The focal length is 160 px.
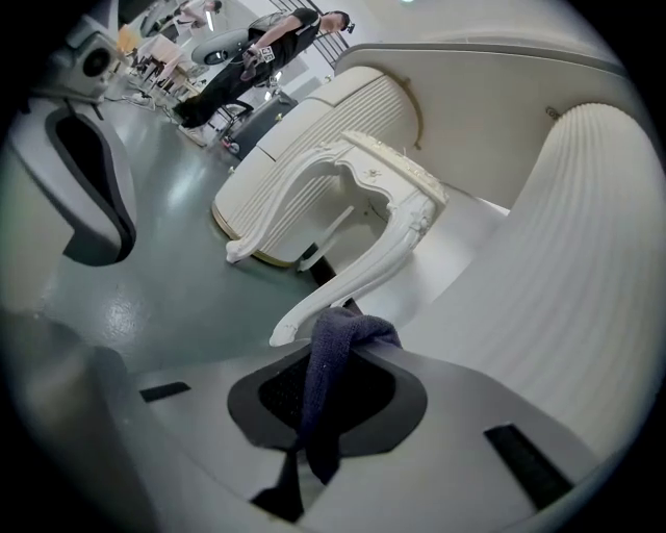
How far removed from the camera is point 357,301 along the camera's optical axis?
23.55 inches

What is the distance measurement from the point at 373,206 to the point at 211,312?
21.91 inches

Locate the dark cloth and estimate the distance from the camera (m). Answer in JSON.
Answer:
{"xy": [317, 401], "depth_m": 0.070}

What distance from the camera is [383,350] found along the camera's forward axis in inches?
3.26

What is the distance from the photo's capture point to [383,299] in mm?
545

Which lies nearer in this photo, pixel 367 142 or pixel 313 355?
pixel 313 355

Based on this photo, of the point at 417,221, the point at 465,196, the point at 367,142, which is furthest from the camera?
the point at 465,196

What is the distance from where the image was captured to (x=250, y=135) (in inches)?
60.09

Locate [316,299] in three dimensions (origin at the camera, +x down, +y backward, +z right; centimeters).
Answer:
(5.9, -26.2, -2.7)

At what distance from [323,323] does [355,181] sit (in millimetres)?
256

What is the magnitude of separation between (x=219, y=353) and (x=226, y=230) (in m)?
0.35

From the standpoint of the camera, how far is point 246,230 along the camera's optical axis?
41.0 centimetres

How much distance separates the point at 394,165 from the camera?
23.0 centimetres

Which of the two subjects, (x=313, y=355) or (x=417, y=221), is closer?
(x=313, y=355)

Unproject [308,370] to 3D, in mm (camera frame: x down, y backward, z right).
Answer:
(58, -77, -13)

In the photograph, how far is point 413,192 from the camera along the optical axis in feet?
0.72

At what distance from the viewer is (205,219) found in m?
0.38

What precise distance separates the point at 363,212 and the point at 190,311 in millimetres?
573
